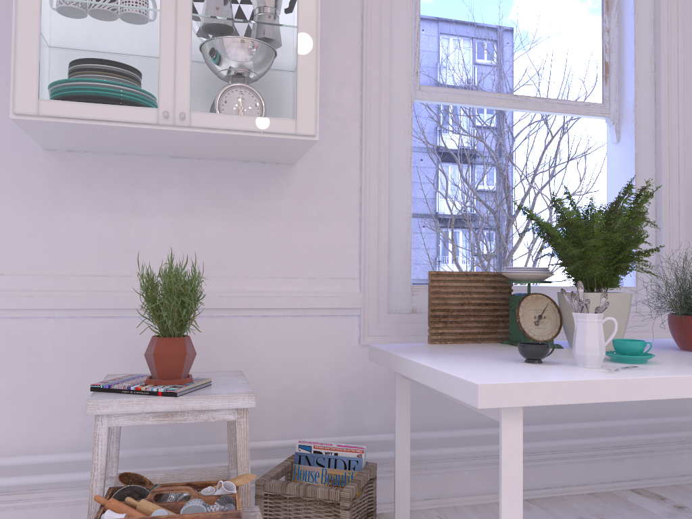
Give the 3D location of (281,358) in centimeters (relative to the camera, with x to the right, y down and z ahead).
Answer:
(-23, 35, 211)

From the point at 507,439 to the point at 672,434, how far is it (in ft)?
5.27

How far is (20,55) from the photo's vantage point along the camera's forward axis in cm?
156

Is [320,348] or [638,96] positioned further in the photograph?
[638,96]

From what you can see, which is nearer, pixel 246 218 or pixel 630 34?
pixel 246 218

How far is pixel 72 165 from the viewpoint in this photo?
1.95 m

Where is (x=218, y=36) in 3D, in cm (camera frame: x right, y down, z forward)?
(-36, -63, 170)

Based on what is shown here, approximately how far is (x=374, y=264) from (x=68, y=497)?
1.27 metres

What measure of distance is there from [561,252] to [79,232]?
152 centimetres

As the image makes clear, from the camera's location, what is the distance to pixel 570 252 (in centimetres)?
177

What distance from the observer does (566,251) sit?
1.77 m

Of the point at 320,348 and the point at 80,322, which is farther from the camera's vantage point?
the point at 320,348

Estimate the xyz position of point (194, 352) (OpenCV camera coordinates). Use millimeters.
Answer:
(-405, 248, 1599)

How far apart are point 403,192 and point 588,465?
1.33 metres

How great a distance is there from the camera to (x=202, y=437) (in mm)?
2035

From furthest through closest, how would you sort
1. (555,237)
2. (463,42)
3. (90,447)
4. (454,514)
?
(463,42)
(454,514)
(90,447)
(555,237)

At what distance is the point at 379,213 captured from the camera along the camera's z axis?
2220mm

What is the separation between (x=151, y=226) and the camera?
201 centimetres

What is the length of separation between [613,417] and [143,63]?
7.21 ft

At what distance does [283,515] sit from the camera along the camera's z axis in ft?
5.35

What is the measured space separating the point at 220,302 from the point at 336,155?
67cm

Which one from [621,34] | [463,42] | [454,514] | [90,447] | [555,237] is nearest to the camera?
[555,237]

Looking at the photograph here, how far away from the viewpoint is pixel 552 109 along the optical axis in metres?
2.58
